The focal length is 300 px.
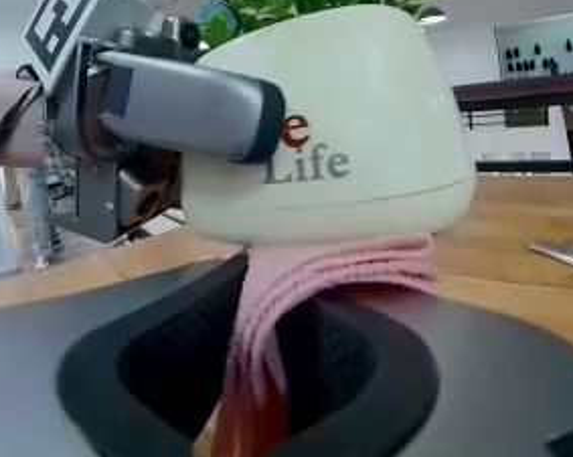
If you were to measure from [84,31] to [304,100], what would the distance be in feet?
0.357

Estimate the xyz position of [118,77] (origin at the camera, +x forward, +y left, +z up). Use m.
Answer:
(0.096, 0.064, 0.053)

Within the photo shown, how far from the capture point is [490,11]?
12.633 ft

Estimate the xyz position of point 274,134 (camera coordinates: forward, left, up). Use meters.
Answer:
(0.087, 0.003, 0.027)

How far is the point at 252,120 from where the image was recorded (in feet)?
0.263

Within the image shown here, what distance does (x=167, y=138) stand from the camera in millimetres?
93

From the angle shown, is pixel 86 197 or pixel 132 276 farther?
pixel 132 276

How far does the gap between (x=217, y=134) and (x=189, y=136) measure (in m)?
0.011

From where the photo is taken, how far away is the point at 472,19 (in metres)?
4.122

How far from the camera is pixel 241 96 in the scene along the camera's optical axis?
80 millimetres

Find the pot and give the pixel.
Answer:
(361, 130)

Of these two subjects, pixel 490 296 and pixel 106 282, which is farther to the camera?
pixel 106 282

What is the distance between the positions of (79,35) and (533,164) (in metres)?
0.940

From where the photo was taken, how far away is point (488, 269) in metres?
0.369

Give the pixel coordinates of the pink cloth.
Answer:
[310,288]

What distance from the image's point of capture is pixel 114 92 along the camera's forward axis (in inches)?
3.86

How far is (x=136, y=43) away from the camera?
4.96 inches

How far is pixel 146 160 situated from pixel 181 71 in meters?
0.076
